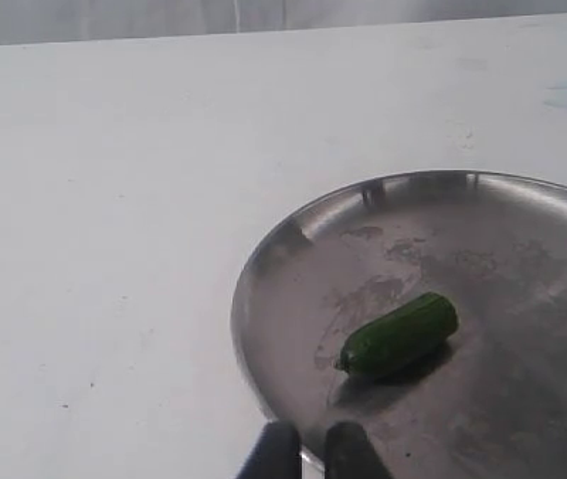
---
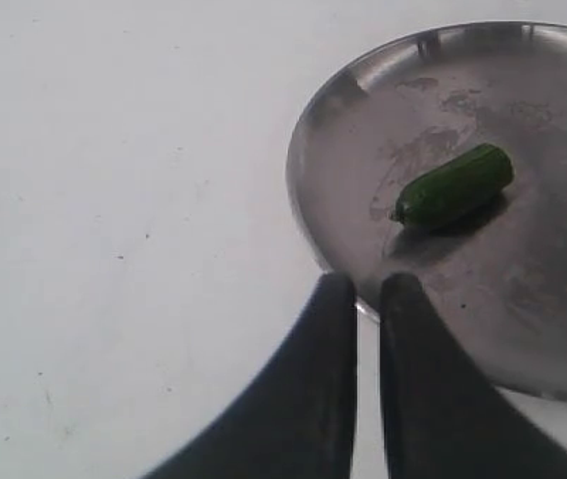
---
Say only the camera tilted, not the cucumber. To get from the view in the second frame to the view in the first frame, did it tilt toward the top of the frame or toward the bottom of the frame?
toward the top of the frame
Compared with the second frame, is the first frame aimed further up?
yes
